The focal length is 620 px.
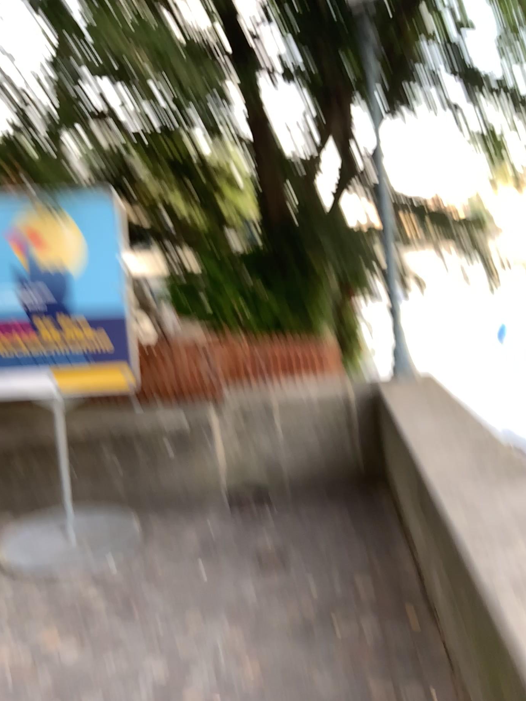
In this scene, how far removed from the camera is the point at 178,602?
3132 mm

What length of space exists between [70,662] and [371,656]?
1338 millimetres

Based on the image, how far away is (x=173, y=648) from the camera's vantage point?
274 centimetres

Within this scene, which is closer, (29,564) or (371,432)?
(29,564)

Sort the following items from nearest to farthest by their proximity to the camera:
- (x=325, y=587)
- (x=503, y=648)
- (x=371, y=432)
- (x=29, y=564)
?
(x=503, y=648) → (x=325, y=587) → (x=29, y=564) → (x=371, y=432)

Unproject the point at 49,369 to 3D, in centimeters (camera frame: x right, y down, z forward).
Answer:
(-140, 13, 406)

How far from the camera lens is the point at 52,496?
4583 millimetres

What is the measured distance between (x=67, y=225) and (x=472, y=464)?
2.86 m

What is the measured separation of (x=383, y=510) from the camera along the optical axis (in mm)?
3993

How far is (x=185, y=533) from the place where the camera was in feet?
13.2

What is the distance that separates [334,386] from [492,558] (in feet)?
9.25

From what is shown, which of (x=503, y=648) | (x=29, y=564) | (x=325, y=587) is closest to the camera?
(x=503, y=648)

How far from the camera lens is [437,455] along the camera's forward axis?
2581 millimetres

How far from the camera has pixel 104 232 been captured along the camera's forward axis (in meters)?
3.92

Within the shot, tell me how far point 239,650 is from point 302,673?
0.33 m

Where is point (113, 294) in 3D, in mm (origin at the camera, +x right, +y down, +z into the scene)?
(-970, -359, 3990)

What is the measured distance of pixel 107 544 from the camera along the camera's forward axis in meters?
3.94

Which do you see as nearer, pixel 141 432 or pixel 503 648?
pixel 503 648

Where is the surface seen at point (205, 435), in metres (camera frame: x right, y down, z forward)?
(-0.43, 0.64, 4.60)

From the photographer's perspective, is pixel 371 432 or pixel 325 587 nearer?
pixel 325 587

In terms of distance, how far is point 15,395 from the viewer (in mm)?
3998

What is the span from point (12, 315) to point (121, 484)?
4.97ft

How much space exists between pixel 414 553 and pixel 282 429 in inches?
67.2
